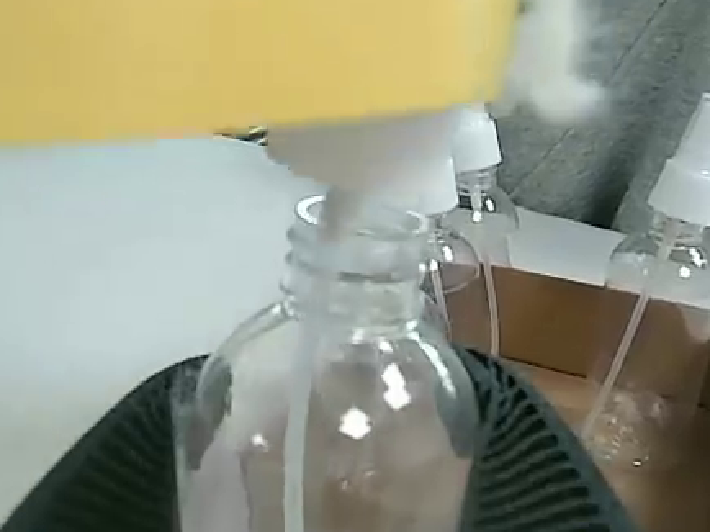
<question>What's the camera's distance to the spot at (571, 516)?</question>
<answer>About 3.4 in</answer>
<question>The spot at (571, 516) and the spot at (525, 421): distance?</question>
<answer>About 0.8 in</answer>
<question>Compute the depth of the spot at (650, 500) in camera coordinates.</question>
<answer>About 12.9 in</answer>
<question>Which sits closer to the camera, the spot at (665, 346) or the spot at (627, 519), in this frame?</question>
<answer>The spot at (627, 519)</answer>
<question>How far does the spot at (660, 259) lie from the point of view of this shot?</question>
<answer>About 11.9 in</answer>
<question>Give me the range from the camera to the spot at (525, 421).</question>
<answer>About 4.1 in</answer>
